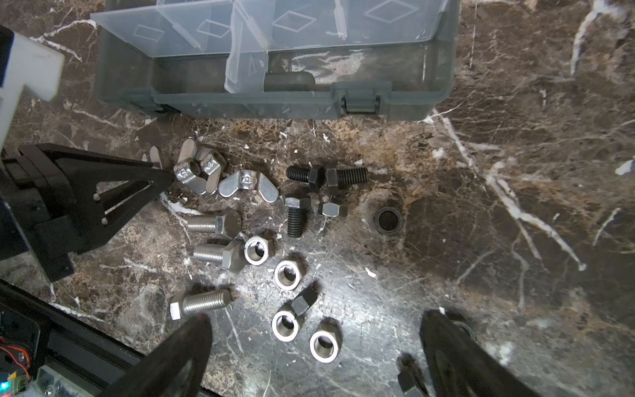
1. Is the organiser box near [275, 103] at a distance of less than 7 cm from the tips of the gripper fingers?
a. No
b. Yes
a.
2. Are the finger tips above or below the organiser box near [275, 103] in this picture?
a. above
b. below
b.
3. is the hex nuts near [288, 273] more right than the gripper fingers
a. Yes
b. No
b.
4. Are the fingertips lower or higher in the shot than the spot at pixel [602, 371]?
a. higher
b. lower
a.
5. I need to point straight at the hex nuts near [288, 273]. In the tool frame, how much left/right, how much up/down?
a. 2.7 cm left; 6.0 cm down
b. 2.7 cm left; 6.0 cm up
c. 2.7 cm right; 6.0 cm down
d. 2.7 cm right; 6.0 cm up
a.
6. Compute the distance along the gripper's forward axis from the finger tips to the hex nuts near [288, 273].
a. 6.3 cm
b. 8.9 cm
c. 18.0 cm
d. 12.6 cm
b.
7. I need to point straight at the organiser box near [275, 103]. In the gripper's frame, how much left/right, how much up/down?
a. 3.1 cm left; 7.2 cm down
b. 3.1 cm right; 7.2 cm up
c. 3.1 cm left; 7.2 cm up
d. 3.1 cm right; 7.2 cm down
c.
